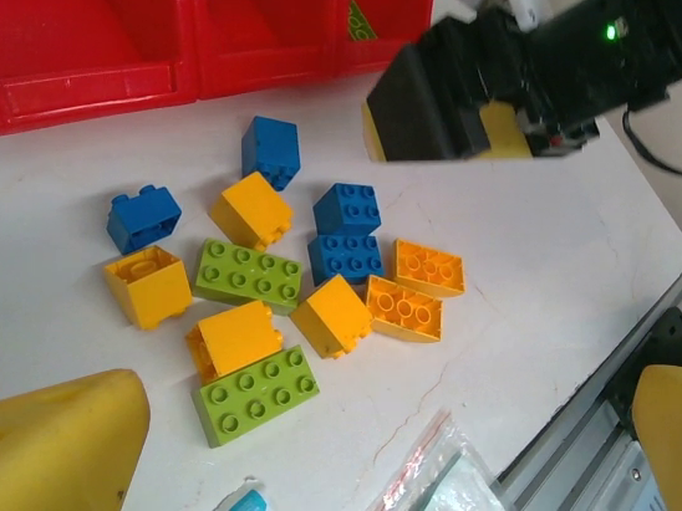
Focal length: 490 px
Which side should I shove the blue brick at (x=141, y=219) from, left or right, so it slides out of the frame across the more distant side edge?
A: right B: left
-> B
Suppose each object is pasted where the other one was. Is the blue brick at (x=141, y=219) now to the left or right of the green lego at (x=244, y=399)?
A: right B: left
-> A
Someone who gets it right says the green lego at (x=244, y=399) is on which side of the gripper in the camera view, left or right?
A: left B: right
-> A
